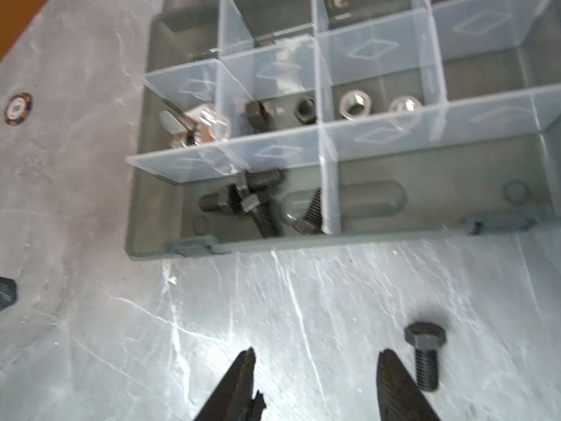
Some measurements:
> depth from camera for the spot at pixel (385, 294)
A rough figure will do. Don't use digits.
twenty centimetres
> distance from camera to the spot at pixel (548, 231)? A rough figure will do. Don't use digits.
seventeen centimetres
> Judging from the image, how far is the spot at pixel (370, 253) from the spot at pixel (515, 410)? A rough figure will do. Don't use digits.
twelve centimetres
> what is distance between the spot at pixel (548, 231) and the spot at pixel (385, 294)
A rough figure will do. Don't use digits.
eleven centimetres
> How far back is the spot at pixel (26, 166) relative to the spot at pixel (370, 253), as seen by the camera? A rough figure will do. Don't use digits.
sixteen centimetres
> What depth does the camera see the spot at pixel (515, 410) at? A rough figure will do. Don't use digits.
sixteen centimetres
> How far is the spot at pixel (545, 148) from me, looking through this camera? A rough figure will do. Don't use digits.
seventeen centimetres
